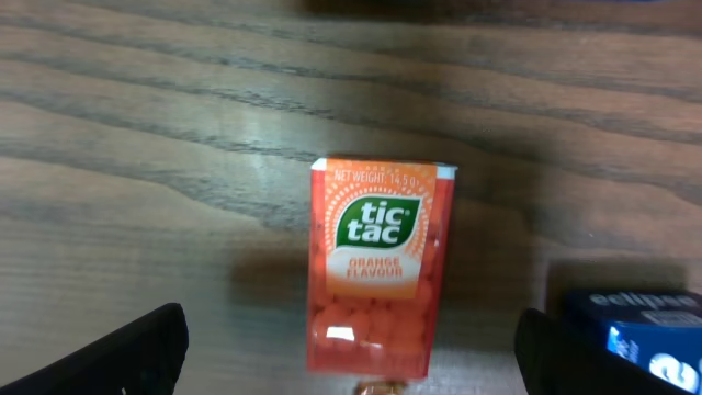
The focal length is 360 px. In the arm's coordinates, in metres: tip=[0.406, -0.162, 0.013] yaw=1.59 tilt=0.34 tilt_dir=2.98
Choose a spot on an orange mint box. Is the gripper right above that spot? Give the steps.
Orange mint box: pixel (382, 263)
Going straight down, the gripper lands at: (344, 313)
Gap right in the image ~ 0.011 m
Gap up in the image ~ 0.017 m
Image right, in the arm's axes = (cos(yaw), sin(yaw)) = (cos(1.59), sin(1.59)) = (-0.019, 1.000)
Image up, in the arm's axes = (-sin(yaw), cos(yaw)) = (-1.000, -0.019)
Move = gap right * image right + gap up * image up = 0.011 * (-0.019, 1.000) + 0.017 * (-1.000, -0.019) = (-0.017, 0.011) m
Target = tip + move = (0.406, -0.162) + (-0.017, 0.011) = (0.389, -0.151) m
Distance to move = sqrt((-0.017)**2 + 0.011**2) = 0.02025 m
Lined up (within 0.02 m)? 0.02025 >= 0.02, so no
